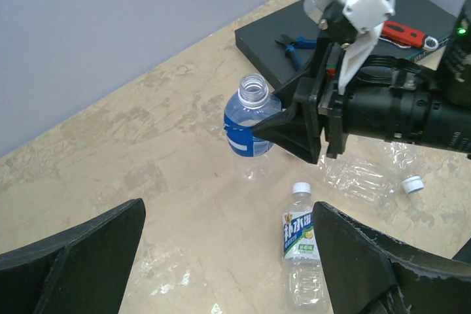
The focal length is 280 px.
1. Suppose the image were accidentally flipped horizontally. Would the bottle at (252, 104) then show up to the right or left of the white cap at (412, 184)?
right
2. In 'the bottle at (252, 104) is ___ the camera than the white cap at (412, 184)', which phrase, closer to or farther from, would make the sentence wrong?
farther from
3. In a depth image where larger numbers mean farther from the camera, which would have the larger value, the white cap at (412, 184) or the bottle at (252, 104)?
the white cap
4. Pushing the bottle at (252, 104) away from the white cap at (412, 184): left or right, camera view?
left
